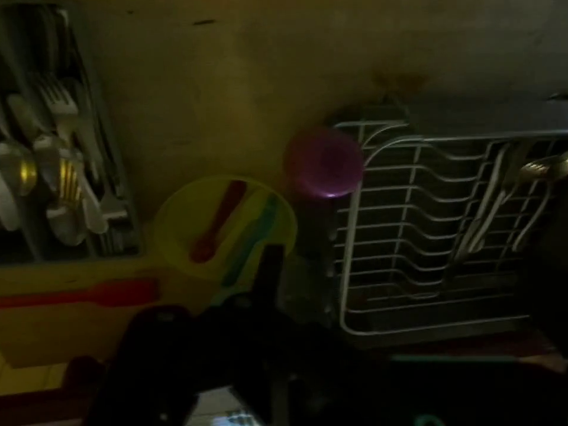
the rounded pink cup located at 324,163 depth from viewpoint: 39 cm
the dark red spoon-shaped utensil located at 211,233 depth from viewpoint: 59 cm
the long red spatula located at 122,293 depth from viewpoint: 65 cm
